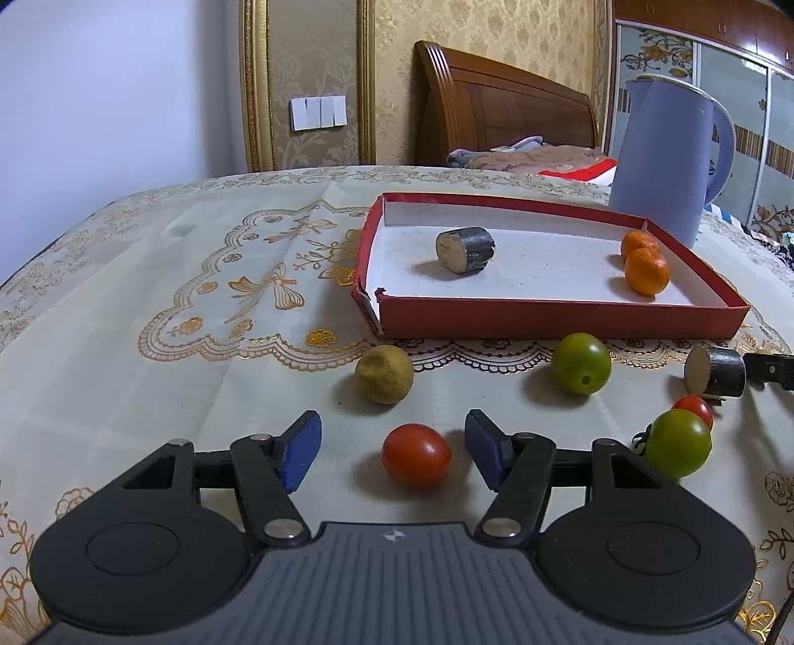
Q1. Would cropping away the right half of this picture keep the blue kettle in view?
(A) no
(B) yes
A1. A

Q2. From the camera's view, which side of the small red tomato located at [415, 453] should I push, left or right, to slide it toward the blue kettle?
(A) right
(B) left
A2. B

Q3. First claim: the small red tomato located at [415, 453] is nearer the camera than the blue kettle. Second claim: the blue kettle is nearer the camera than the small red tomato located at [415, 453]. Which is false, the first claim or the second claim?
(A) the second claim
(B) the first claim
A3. A

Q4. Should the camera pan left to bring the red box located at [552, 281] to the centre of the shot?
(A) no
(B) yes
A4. A

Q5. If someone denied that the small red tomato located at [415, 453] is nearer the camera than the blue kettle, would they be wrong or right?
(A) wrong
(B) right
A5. A

